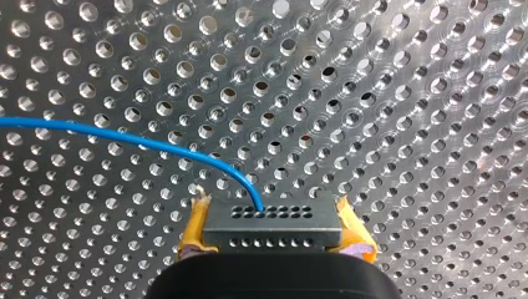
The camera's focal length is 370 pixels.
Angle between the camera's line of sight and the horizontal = 61 degrees
